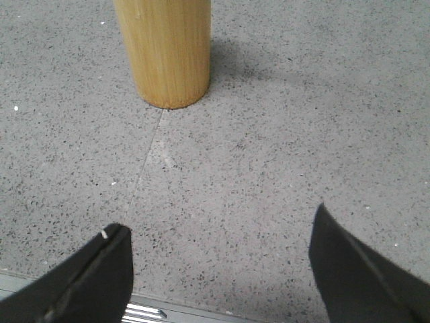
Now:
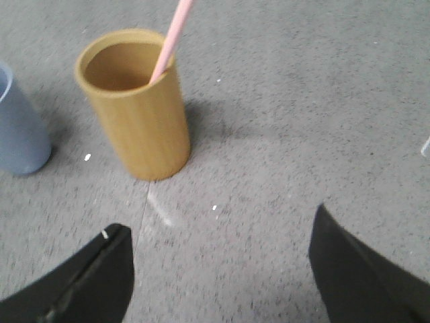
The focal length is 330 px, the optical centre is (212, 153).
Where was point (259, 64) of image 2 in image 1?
[289, 13]
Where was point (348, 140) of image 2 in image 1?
[375, 96]
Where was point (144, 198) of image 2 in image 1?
[156, 124]
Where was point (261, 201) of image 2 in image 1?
[278, 141]
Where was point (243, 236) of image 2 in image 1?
[256, 171]
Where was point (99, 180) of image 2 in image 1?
[109, 100]
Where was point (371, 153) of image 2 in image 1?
[399, 110]
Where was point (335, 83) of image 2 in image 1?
[367, 40]
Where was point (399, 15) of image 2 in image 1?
out of view
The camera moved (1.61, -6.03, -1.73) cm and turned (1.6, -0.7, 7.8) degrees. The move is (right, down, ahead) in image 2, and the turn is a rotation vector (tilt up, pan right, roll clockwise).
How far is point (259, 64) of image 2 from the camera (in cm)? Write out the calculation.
In image 1: (289, 13)
Lens distortion: small
Without the rotation = (289, 13) rotated by (-1.6, 0.7, -7.8) degrees = (273, 14)
Disparity in y = 14 - 64 = -50 px
Pixels from centre = 14 - 153 = -139 px
Depth = (focal length * move down - pixels from centre * move ahead) / disparity = (330 * (-6.03) - (-139) * (-1.73)) / (-50) = (-1989.9 - 240.47) / (-50) = -2230.37 / (-50) = 44.6 cm
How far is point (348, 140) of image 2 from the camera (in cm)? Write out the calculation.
In image 1: (375, 96)
Lens distortion: small
Without the rotation = (375, 96) rotated by (-1.6, 0.7, -7.8) degrees = (370, 83)
Disparity in y = 83 - 140 = -57 px
Pixels from centre = 83 - 153 = -70 px
Depth = (focal length * move down - pixels from centre * move ahead) / disparity = (330 * (-6.03) - (-70) * (-1.73)) / (-57) = (-1989.9 - 121.1) / (-57) = -2111 / (-57) = 37.0 cm
